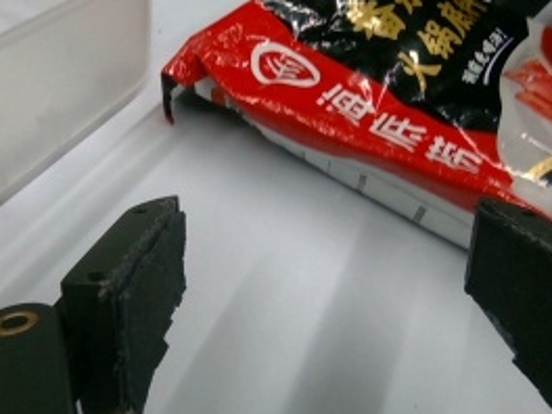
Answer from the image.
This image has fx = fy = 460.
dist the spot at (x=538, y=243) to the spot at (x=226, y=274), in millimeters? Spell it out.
eighty-eight millimetres

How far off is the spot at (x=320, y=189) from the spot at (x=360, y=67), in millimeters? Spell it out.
fifty-three millimetres

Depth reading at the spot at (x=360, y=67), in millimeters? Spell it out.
one hundred seventy-seven millimetres

